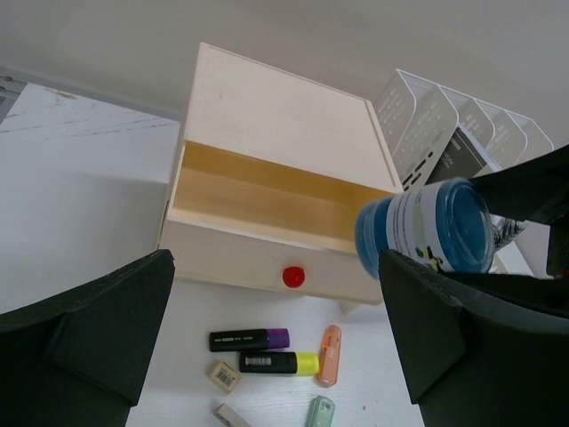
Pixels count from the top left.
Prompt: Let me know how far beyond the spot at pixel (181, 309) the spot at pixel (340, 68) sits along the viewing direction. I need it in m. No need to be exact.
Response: By about 0.19 meters.

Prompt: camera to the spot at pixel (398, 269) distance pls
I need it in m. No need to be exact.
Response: Roughly 0.12 meters from the viewpoint.

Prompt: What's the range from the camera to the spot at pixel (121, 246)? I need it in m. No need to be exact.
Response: The spot at pixel (121, 246) sits about 0.46 meters away.

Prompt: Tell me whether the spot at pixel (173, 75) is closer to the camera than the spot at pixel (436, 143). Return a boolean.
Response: false

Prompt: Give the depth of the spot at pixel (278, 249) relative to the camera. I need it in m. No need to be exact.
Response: Around 0.27 meters.

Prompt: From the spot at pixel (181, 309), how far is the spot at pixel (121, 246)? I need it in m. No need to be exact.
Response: My estimate is 0.12 meters.

